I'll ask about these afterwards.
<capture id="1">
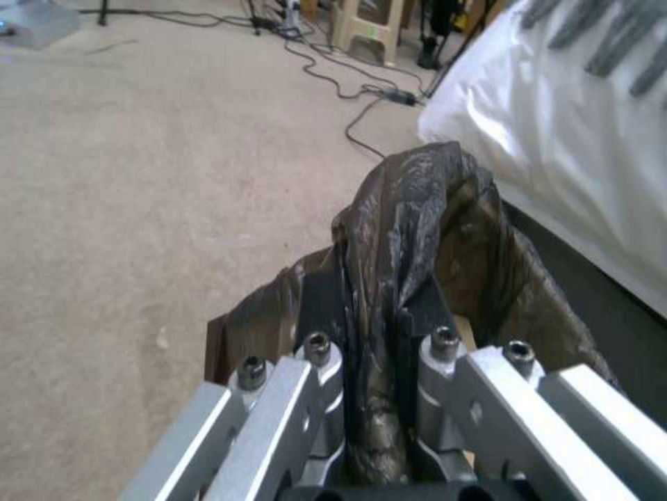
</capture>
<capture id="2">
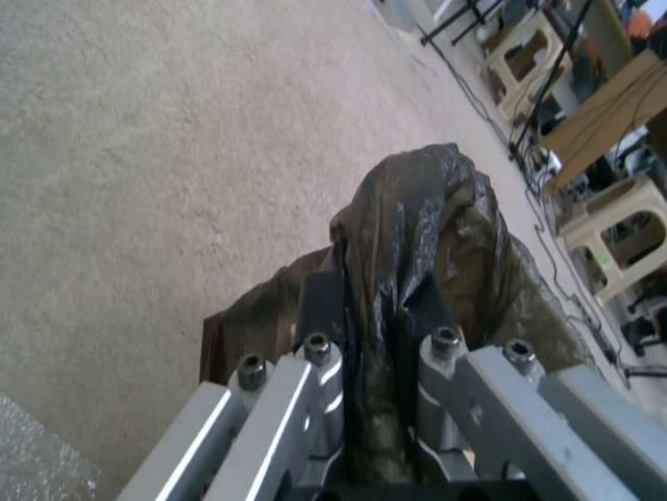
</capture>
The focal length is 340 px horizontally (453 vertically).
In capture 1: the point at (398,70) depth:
76.4 inches
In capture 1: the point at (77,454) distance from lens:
15.6 inches
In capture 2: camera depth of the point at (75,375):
9.9 inches
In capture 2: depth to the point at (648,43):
85.0 inches
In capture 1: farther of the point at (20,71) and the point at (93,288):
the point at (20,71)
